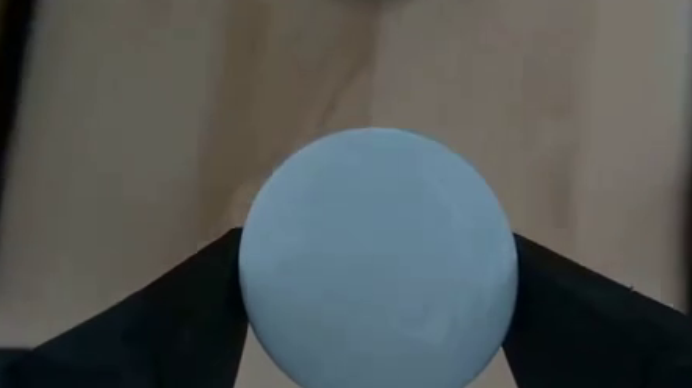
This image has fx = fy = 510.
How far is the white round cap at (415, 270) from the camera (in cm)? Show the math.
Real size ≈ 4.7 cm
Endpoints: (240, 270), (515, 270)
Apparent size = 515 − 240 = 275 px
Distance from the camera = focal length × real size / apparent size = 510 × 4.7 / 275 = 8.7 cm
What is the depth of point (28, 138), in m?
0.18
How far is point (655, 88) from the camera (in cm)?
22.3
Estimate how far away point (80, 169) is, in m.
0.18
